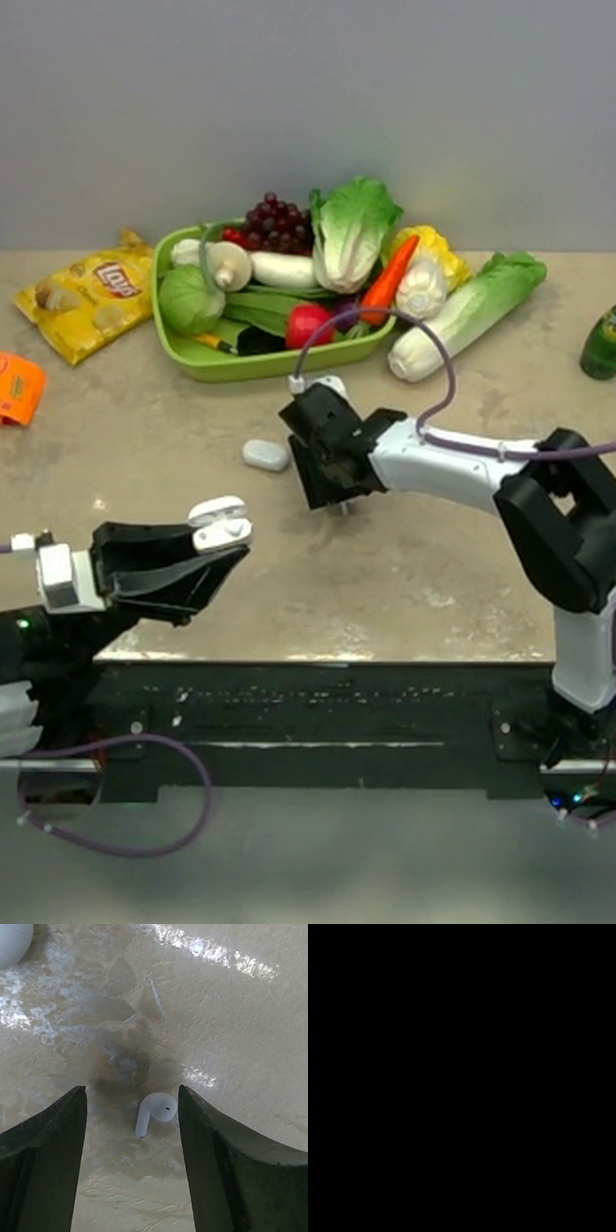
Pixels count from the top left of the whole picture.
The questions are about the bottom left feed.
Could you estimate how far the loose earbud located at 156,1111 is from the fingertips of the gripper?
3 cm

